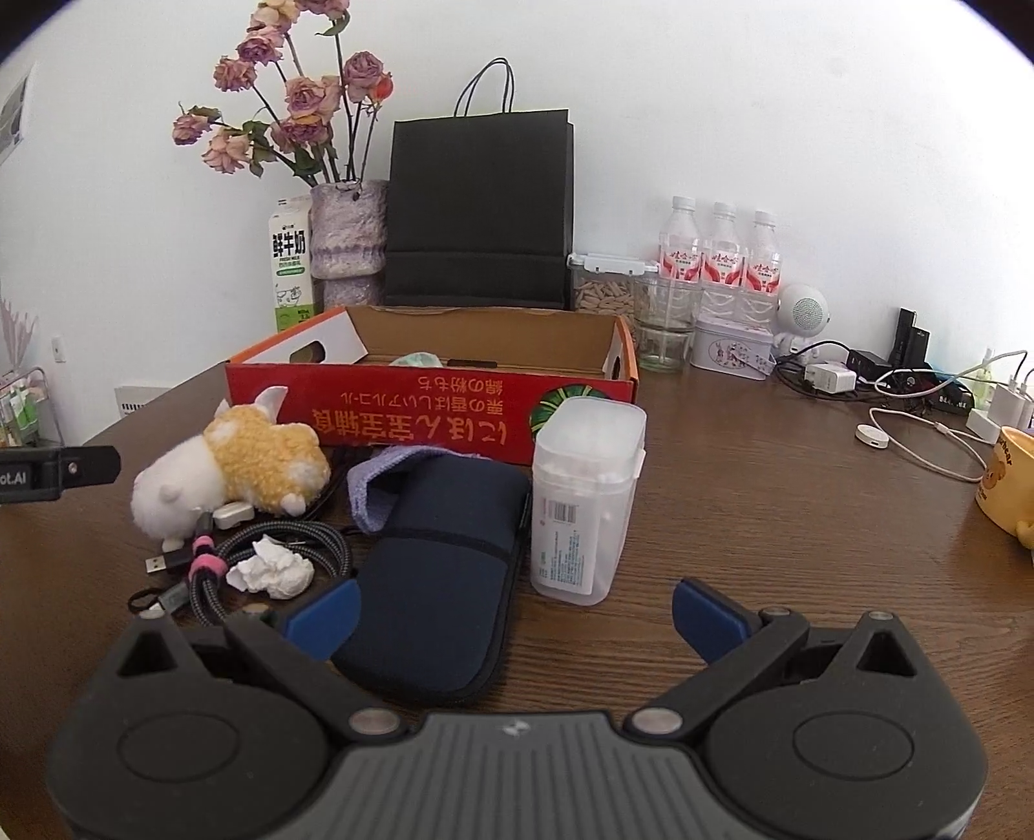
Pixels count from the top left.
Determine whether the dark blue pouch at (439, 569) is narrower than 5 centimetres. no
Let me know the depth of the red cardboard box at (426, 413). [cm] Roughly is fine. 33 centimetres, roughly.
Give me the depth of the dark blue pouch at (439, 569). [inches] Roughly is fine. Estimated at 8 inches.
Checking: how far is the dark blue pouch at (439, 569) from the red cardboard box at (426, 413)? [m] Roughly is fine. About 0.16 metres, straight-line.
